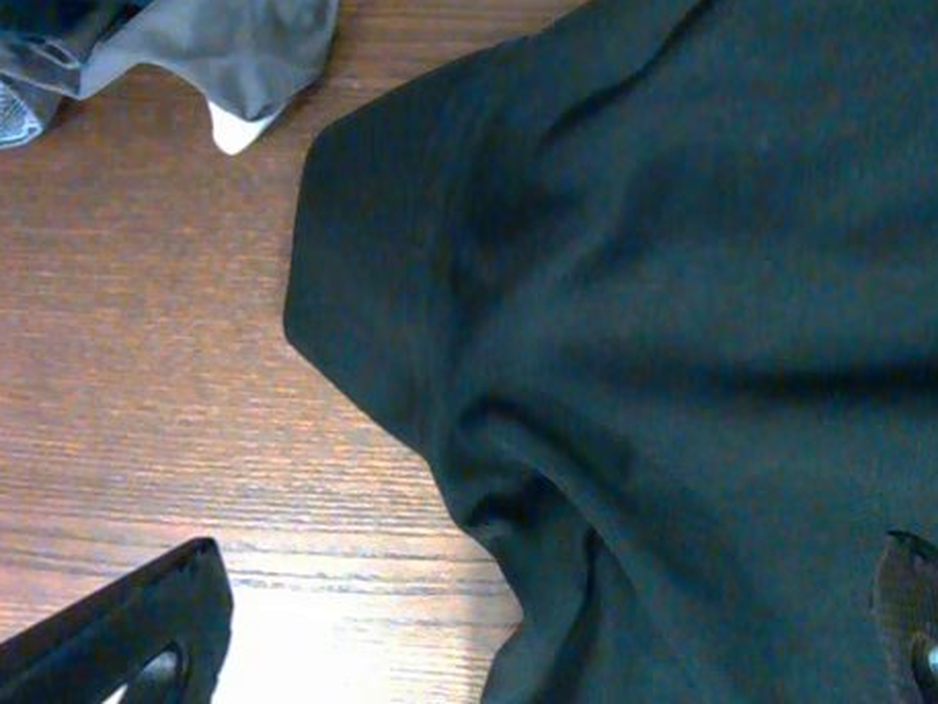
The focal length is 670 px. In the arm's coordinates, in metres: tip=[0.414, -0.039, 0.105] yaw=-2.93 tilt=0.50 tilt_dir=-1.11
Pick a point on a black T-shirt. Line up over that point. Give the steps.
Black T-shirt: at (752, 271)
Going straight down, the gripper lands at: (600, 456)
Offset right in the picture ≈ 0.045 m
Offset up in the picture ≈ 0.057 m
Picture right, in the arm's axes = (cos(yaw), sin(yaw)) = (cos(-2.93), sin(-2.93)) = (-0.978, -0.210)
Picture up, in the arm's axes = (-sin(yaw), cos(yaw)) = (0.210, -0.978)
Move = offset right × picture right + offset up × picture up = 0.045 × (-0.978, -0.210) + 0.057 × (0.210, -0.978) = (-0.032, -0.065) m
Target = tip + move = (0.414, -0.039) + (-0.032, -0.065) = (0.382, -0.104) m
Distance to move = √((-0.032)² + (-0.065)²) = 0.072 m
Lined up before the move (within 0.02 m)? 0.072 ≥ 0.02, so no
